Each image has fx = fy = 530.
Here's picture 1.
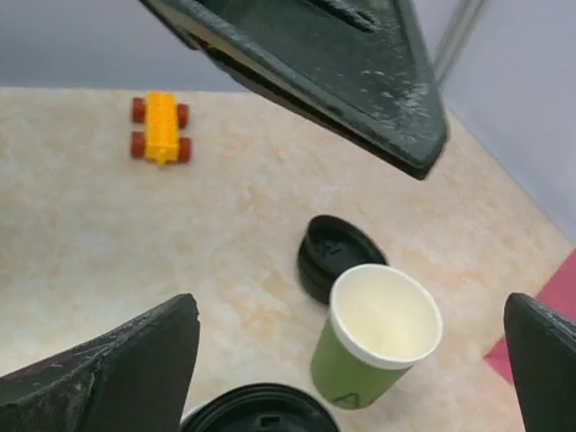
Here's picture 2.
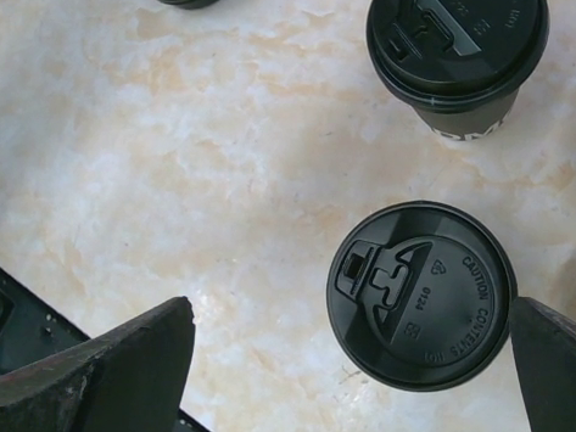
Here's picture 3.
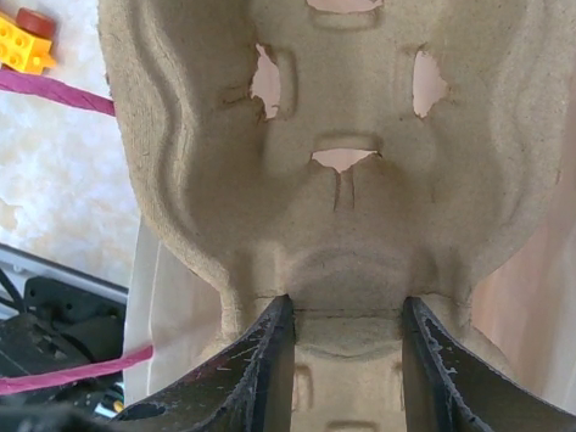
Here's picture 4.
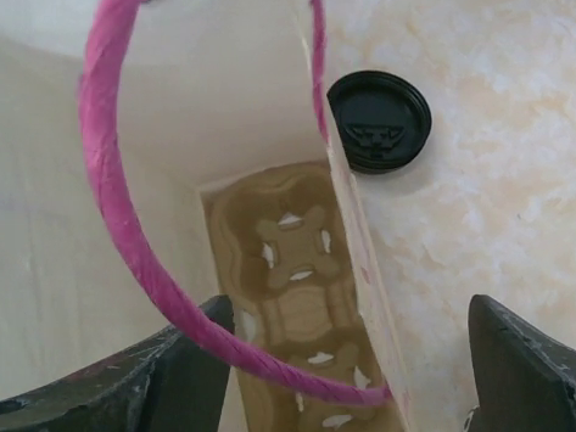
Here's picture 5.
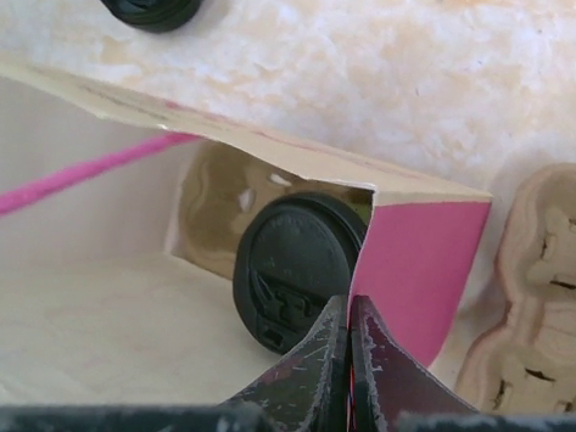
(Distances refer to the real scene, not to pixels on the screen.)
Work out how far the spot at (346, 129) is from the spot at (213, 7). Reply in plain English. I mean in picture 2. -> About 16.0 cm.
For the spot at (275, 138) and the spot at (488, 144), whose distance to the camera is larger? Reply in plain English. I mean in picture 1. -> The spot at (488, 144) is further.
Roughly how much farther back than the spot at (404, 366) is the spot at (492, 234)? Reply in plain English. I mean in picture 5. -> Around 30.0 cm, I think.
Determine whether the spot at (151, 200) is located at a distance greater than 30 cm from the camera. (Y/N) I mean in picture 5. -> Y
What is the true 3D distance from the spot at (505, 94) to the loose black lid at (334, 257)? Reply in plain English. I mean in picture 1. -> Looks like 49.3 cm.
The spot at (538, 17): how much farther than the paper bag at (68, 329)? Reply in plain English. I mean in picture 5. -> I'd say 13.8 cm.
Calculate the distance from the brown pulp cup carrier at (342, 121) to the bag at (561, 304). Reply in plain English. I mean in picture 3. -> ~8.9 cm
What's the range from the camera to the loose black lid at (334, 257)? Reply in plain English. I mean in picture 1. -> Looks like 52.4 cm.
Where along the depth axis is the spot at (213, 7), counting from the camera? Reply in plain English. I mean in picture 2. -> That's 44.7 cm.
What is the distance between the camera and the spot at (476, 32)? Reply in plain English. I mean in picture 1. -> Somewhere near 86.7 cm.
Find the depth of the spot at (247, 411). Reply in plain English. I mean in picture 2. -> Around 38.1 cm.
